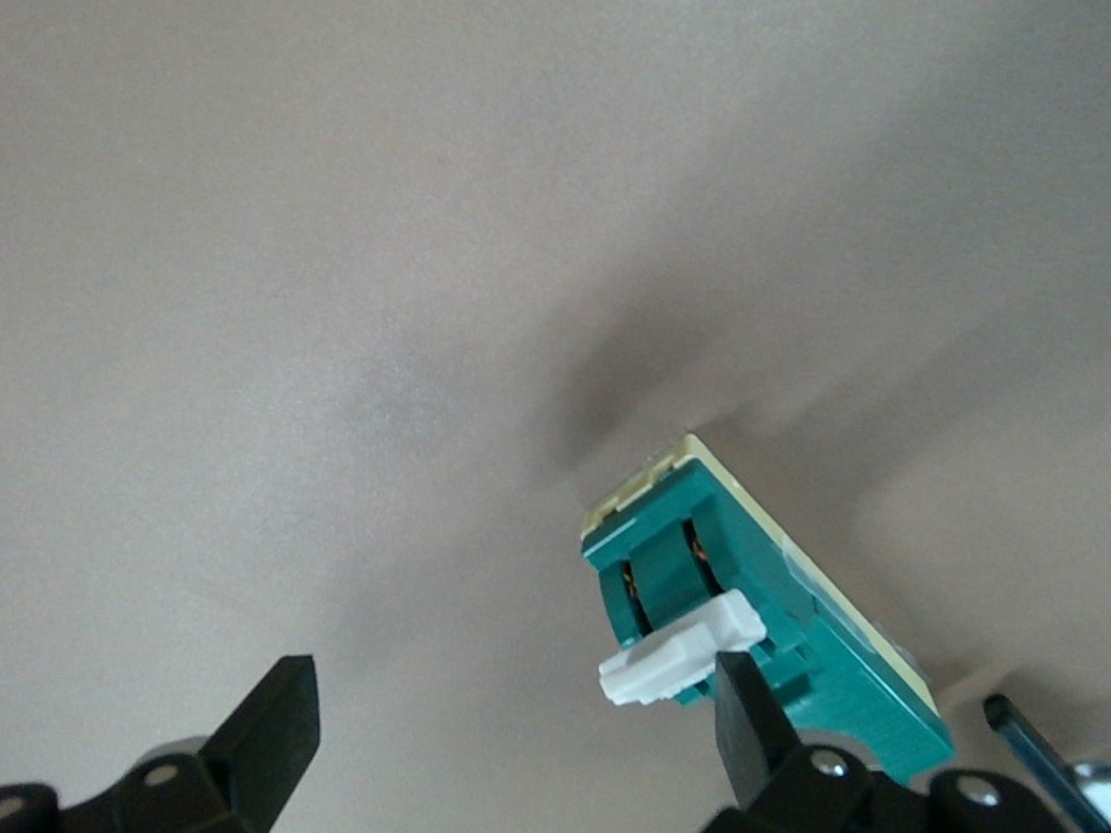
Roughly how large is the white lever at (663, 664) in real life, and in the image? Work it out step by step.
True size ≈ 4.3 cm
Edge pixels: (606, 697), (755, 612)
Size in the image = √((755 − 606)² + (697 − 612)²) = 172 px
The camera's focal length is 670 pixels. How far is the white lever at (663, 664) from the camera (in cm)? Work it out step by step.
Distance from the camera = focal length × true size / size in the image = 670 × 4.3 / 172 = 16.8 cm
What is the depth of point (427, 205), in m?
0.19
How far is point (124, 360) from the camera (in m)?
0.22
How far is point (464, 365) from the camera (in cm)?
20.3
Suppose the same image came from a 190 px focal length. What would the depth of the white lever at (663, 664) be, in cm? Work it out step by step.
Distance from the camera = focal length × true size / size in the image = 190 × 4.3 / 172 = 4.8 cm
